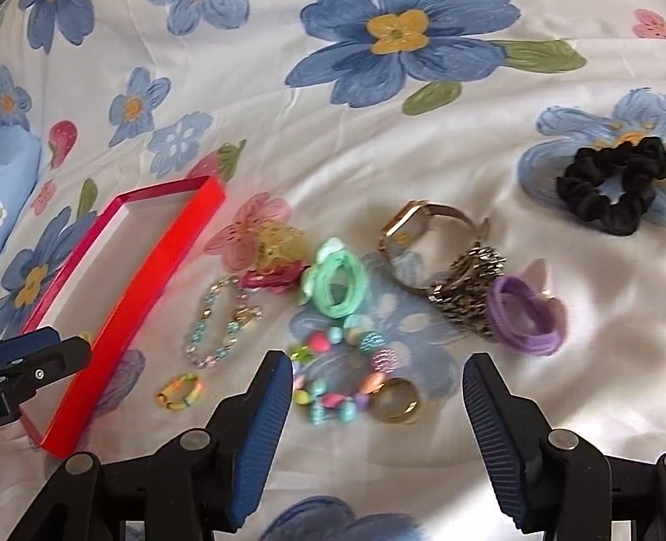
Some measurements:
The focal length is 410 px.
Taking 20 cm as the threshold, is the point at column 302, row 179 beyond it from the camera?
Yes
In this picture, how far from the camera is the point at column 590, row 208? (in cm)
18.5 cm
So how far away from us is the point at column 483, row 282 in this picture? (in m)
0.209 m
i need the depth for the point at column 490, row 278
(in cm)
20.8 cm
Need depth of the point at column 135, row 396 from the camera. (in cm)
26.0 cm
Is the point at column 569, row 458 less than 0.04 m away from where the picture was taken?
No
